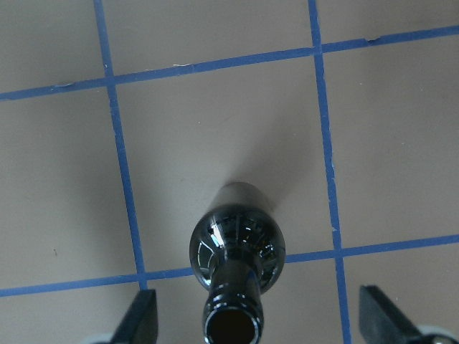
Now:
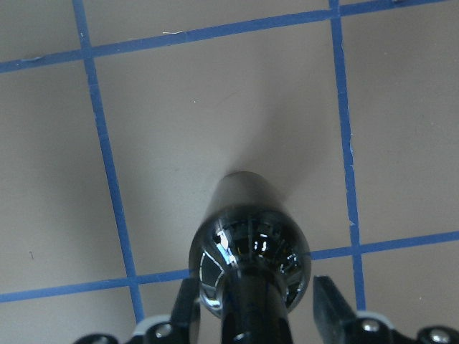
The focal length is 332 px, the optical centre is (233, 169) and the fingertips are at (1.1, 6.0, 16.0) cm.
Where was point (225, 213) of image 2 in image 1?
[218, 211]
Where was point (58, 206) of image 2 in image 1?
[80, 209]
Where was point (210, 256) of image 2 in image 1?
[205, 243]
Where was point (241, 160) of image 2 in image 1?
[238, 172]
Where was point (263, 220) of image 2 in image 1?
[249, 217]
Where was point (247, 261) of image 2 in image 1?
[233, 245]
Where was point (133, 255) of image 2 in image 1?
[143, 254]
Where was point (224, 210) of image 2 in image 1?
[218, 208]
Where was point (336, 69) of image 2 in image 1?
[318, 96]
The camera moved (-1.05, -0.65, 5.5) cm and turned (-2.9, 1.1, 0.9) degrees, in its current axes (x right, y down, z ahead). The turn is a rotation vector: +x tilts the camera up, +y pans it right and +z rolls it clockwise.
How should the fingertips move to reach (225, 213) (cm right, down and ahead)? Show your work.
Same point in image 1: (218, 211)
Lens distortion: small
Corrected for the turn = (218, 211) rotated by (2.9, -1.1, -0.9) degrees = (212, 194)
Disparity in y = 194 − 213 = -19 px
Pixels from centre = 194 − 169 = 25 px
Depth = (focal length × move down − pixels from centre × move ahead) ÷ disparity = (332 × (-0.65) − 25 × 5.5) ÷ (-19) = (-215.8 − 137.5) ÷ (-19) = -353.3 ÷ (-19) = 18.6 cm
Right of the camera = (x − centre x) × depth ÷ focal length = (225 − 233) × 18.6 ÷ 332 = -0.4 cm
Down from the camera = (y − centre y) × depth ÷ focal length = (213 − 169) × 18.6 ÷ 332 = 2.5 cm
Offset = (right, down, depth) − fingertips = (-0.4, 2.5, 18.6) − (1.1, 6.0, 16.0) = (-1.5, -3.5, 2.6) cm
If I closed now, would that point be between the fingertips? no
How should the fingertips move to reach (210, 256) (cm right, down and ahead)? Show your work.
Same point in image 1: (205, 243)
Lens distortion: small
Corrected for the turn = (205, 243) rotated by (2.9, -1.1, -0.9) degrees = (200, 226)
Disparity in y = 226 − 256 = -30 px
Pixels from centre = 226 − 169 = 57 px
Depth = (focal length × move down − pixels from centre × move ahead) ÷ disparity = (332 × (-0.65) − 57 × 5.5) ÷ (-30) = (-215.8 − 313.5) ÷ (-30) = -529.3 ÷ (-30) = 17.6 cm
Right of the camera = (x − centre x) × depth ÷ focal length = (210 − 233) × 17.6 ÷ 332 = -1.2 cm
Down from the camera = (y − centre y) × depth ÷ focal length = (256 − 169) × 17.6 ÷ 332 = 4.6 cm
Offset = (right, down, depth) − fingertips = (-1.2, 4.6, 17.6) − (1.1, 6.0, 16.0) = (-2.3, -1.4, 1.6) cm
If I closed now, would that point be between the fingertips? no
